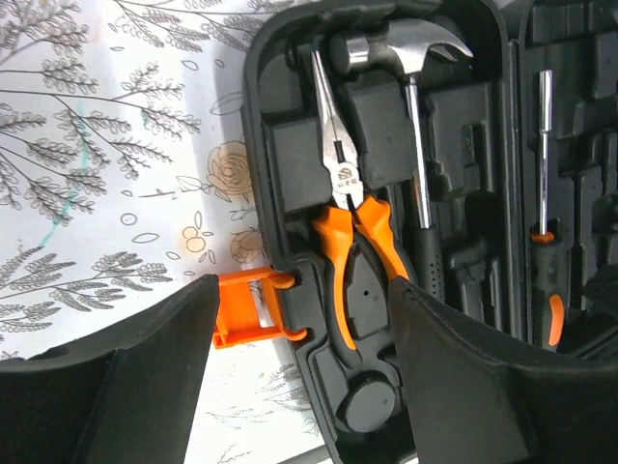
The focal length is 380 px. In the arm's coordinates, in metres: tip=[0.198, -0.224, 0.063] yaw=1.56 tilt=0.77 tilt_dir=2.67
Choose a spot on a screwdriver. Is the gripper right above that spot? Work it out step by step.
Screwdriver: pixel (546, 250)
Going straight down, the gripper lands at: (284, 270)
Offset right in the image: about 0.181 m
Offset up in the image: about -0.009 m (measured parallel to the ground, though from here the point appears above the landing spot)
Image right, in the arm's axes = (cos(yaw), sin(yaw)) = (cos(1.56), sin(1.56)) = (0.011, 1.000)
Image up, in the arm's axes = (-sin(yaw), cos(yaw)) = (-1.000, 0.011)
Move = offset right * image right + offset up * image up = 0.181 * (0.011, 1.000) + (-0.009) * (-1.000, 0.011) = (0.011, 0.181) m
Goal = tip + move = (0.198, -0.224) + (0.011, 0.181) = (0.209, -0.043) m
Distance to move = sqrt(0.011^2 + 0.181^2) = 0.181 m
Lined up (within 0.02 m)? 0.181 >= 0.02, so no
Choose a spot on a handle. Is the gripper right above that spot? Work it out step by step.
Handle: pixel (333, 226)
Going straight down, the gripper lands at: (284, 270)
Offset right in the image: about 0.028 m
Offset up in the image: about 0.016 m
Image right, in the arm's axes = (cos(yaw), sin(yaw)) = (cos(1.56), sin(1.56)) = (0.011, 1.000)
Image up, in the arm's axes = (-sin(yaw), cos(yaw)) = (-1.000, 0.011)
Move = offset right * image right + offset up * image up = 0.028 * (0.011, 1.000) + 0.016 * (-1.000, 0.011) = (-0.016, 0.028) m
Goal = tip + move = (0.198, -0.224) + (-0.016, 0.028) = (0.182, -0.196) m
Distance to move = sqrt((-0.016)^2 + 0.028^2) = 0.032 m
Lined up (within 0.02 m)? 0.032 >= 0.02, so no
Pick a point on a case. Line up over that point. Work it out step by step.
Case: pixel (479, 101)
Going straight down, the gripper lands at: (284, 270)
Offset right in the image: about 0.113 m
Offset up in the image: about 0.079 m
Image right, in the arm's axes = (cos(yaw), sin(yaw)) = (cos(1.56), sin(1.56)) = (0.011, 1.000)
Image up, in the arm's axes = (-sin(yaw), cos(yaw)) = (-1.000, 0.011)
Move = offset right * image right + offset up * image up = 0.113 * (0.011, 1.000) + 0.079 * (-1.000, 0.011) = (-0.078, 0.114) m
Goal = tip + move = (0.198, -0.224) + (-0.078, 0.114) = (0.120, -0.110) m
Distance to move = sqrt((-0.078)^2 + 0.114^2) = 0.138 m
Lined up before moving (within 0.02 m)? 0.138 >= 0.02, so no
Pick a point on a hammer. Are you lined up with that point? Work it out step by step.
Hammer: pixel (400, 47)
Going straight down, the gripper lands at: (284, 270)
Offset right in the image: about 0.061 m
Offset up in the image: about 0.101 m
Image right, in the arm's axes = (cos(yaw), sin(yaw)) = (cos(1.56), sin(1.56)) = (0.011, 1.000)
Image up, in the arm's axes = (-sin(yaw), cos(yaw)) = (-1.000, 0.011)
Move = offset right * image right + offset up * image up = 0.061 * (0.011, 1.000) + 0.101 * (-1.000, 0.011) = (-0.100, 0.062) m
Goal = tip + move = (0.198, -0.224) + (-0.100, 0.062) = (0.098, -0.162) m
Distance to move = sqrt((-0.100)^2 + 0.062^2) = 0.118 m
Lined up (within 0.02 m)? 0.118 >= 0.02, so no
